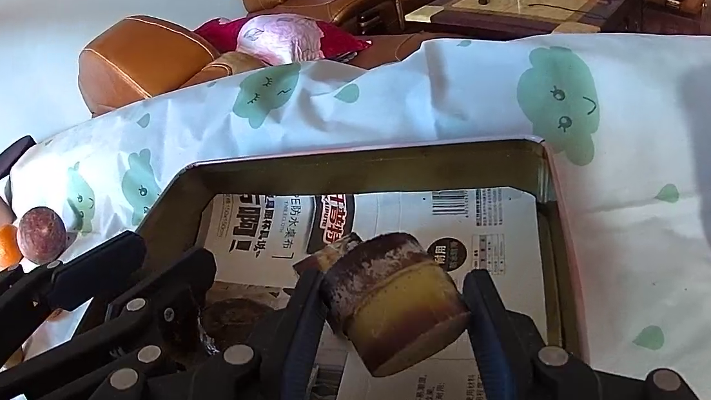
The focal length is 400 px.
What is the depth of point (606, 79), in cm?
18.2
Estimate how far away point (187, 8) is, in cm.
208.0
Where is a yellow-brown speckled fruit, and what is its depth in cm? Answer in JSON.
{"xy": [399, 308], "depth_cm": 9.4}
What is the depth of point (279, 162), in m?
0.20
